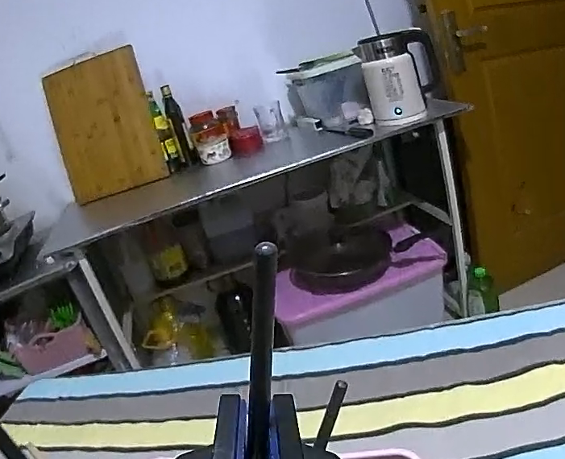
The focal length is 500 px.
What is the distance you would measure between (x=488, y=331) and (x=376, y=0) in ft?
4.75

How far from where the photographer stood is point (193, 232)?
60.59 inches

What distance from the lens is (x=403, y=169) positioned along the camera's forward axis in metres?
1.65

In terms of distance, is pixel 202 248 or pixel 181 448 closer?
pixel 181 448

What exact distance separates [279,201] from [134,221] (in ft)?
1.96

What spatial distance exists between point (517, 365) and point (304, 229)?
1.18 metres

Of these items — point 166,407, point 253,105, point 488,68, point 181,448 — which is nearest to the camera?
point 181,448

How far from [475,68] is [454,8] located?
0.19 m

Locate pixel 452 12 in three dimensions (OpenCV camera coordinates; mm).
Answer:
(501, -646, 1304)

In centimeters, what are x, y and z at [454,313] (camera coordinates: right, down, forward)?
(55.9, 26.2, 152.7)

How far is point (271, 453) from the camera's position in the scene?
0.09 m

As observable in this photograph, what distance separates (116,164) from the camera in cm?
147.3

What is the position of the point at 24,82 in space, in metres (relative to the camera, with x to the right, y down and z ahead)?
(-0.810, -0.493, 1.391)

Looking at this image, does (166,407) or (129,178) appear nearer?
(166,407)

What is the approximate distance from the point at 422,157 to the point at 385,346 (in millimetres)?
1163

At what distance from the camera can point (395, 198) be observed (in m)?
1.64

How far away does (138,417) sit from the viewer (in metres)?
0.50

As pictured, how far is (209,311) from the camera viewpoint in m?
1.65

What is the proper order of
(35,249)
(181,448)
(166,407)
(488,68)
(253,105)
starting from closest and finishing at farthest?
(181,448) < (166,407) < (35,249) < (488,68) < (253,105)

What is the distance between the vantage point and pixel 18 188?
1471mm

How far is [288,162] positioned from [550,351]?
2.904 ft

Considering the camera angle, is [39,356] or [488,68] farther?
[488,68]

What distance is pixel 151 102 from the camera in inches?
58.24
